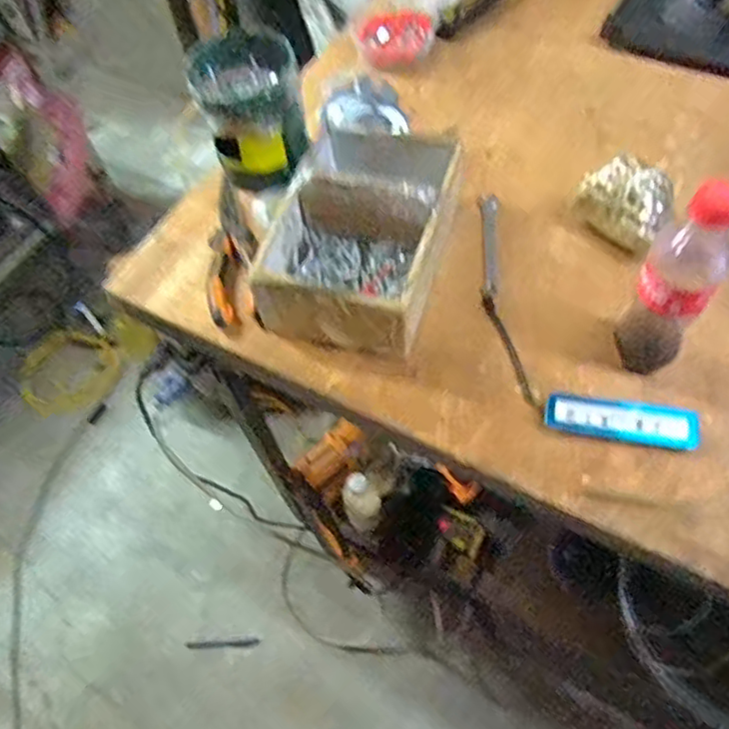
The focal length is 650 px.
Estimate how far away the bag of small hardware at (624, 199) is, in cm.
62.7
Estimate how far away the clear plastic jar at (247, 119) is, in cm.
69.6
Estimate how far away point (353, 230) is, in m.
0.577
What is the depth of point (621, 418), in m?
0.533
